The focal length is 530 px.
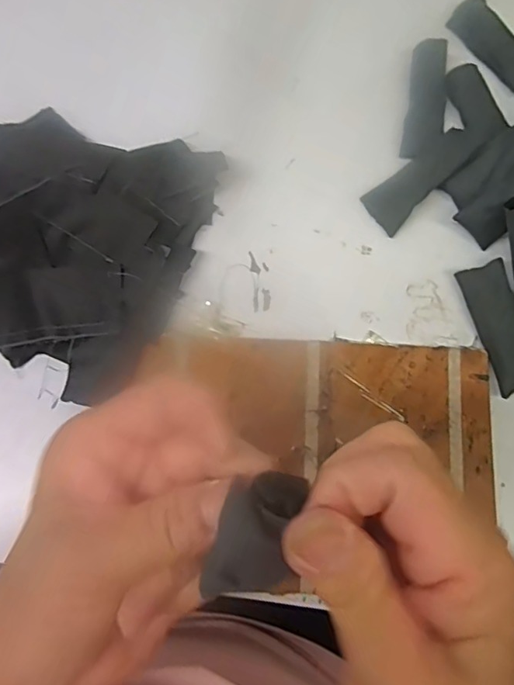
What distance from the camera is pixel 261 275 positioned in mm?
437

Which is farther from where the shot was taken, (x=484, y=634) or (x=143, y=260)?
(x=143, y=260)

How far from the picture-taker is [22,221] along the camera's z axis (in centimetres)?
42.6

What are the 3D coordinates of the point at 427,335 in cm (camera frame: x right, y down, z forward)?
(13.8, -0.7, 42.5)

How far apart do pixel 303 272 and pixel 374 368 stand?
0.323 feet

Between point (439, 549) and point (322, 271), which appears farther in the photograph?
point (322, 271)

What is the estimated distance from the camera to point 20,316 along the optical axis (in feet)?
1.372

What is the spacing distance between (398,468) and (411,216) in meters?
0.331

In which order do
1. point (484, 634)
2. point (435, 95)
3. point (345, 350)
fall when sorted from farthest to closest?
point (435, 95), point (345, 350), point (484, 634)

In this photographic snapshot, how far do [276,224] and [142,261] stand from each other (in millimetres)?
115

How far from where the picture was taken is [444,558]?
0.470 ft

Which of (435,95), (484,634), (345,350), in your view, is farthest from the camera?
(435,95)

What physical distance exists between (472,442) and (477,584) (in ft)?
0.906

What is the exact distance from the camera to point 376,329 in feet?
1.395

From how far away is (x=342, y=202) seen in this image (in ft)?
1.472

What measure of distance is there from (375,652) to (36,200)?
40.0 centimetres

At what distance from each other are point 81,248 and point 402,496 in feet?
1.126

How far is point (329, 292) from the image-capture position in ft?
1.421

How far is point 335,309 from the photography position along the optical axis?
43.0cm

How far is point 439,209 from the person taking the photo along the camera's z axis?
0.440 meters

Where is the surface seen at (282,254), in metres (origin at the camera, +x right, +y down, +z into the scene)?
(0.022, -0.075, 0.440)

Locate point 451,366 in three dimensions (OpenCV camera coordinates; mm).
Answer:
(150, 17, 407)

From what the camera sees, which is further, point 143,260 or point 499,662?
point 143,260
